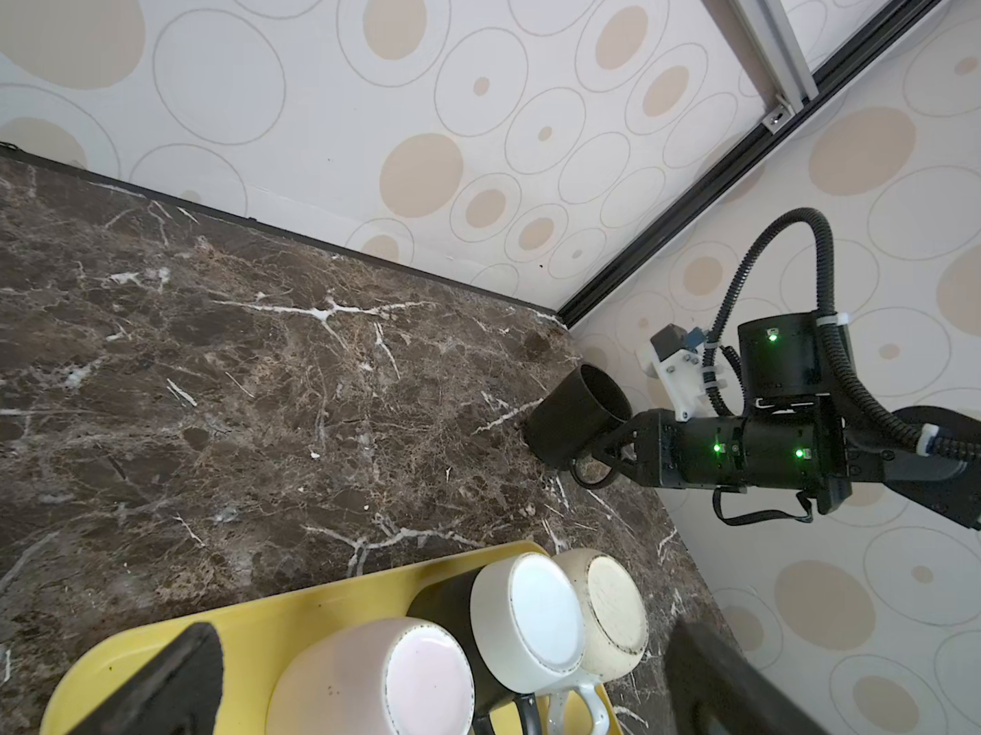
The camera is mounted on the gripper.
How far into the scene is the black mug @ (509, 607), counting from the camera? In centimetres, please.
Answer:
~27.1 centimeters.
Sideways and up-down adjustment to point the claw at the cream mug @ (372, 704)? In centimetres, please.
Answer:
3.1 centimeters to the left; 11.7 centimeters down.
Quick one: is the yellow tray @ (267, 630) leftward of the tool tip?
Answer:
Yes.
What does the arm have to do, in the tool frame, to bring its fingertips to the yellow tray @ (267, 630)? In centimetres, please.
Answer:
10.7 centimeters to the left; 16.0 centimeters down; 12.9 centimeters forward.
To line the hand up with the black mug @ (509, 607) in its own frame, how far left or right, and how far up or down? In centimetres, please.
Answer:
3.9 centimeters to the right; 14.0 centimeters down.
